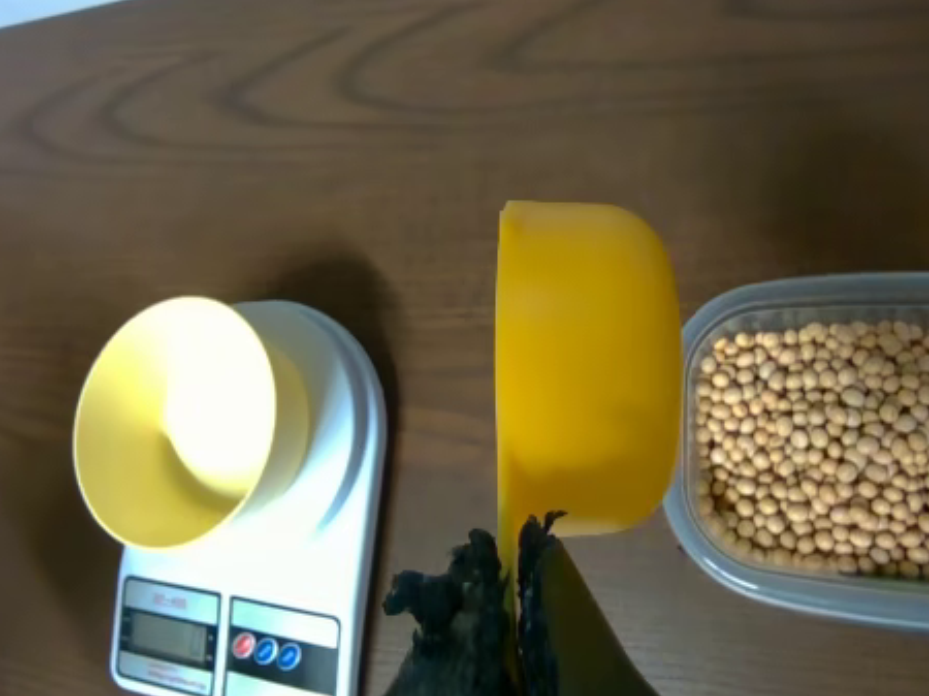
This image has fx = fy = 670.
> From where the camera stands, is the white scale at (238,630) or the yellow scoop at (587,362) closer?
yellow scoop
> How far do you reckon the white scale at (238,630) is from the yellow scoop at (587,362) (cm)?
32.0
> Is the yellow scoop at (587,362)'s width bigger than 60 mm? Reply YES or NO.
NO
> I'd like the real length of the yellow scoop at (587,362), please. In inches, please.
2.2
